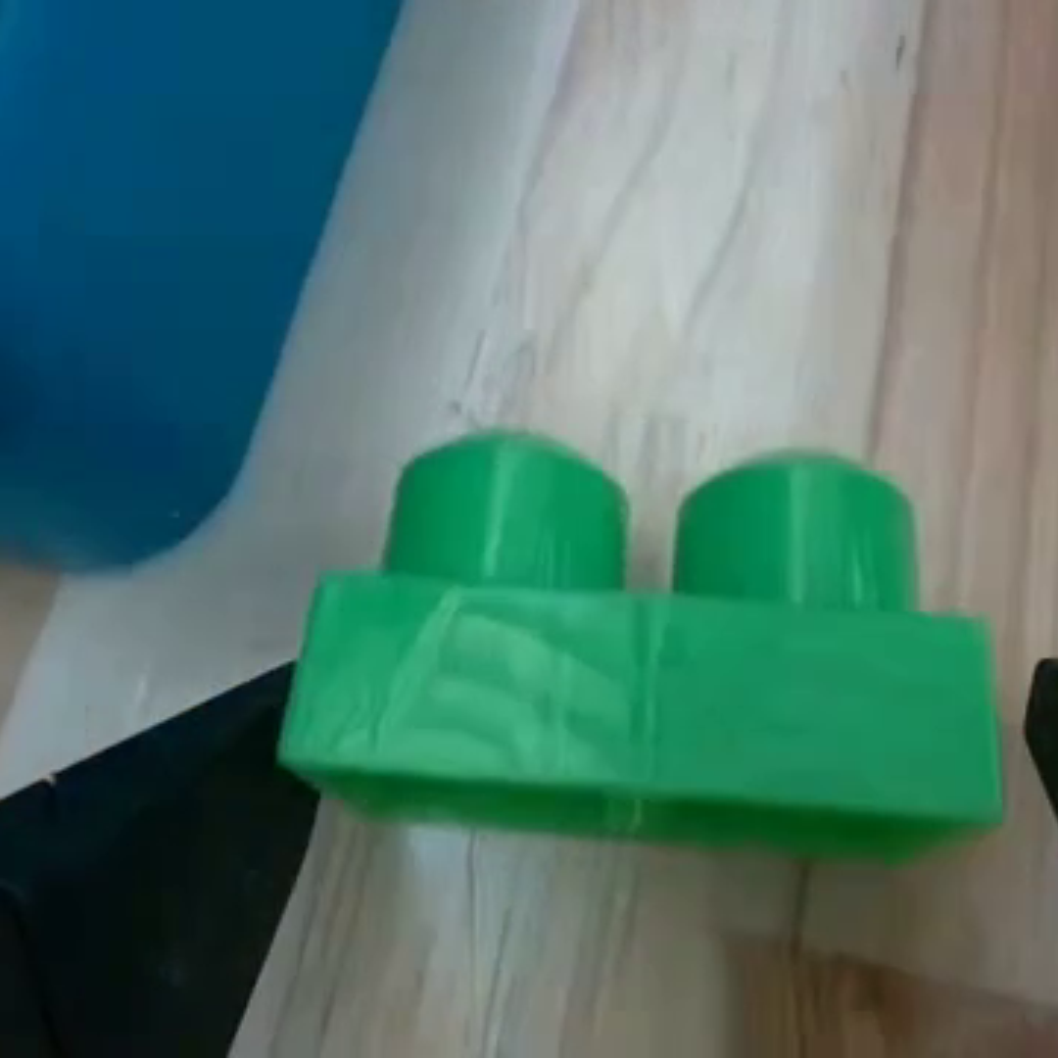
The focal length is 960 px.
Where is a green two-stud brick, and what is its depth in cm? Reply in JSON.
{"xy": [750, 709], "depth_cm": 8.4}
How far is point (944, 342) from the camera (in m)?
0.130
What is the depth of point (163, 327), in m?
0.097
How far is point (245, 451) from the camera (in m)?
0.126
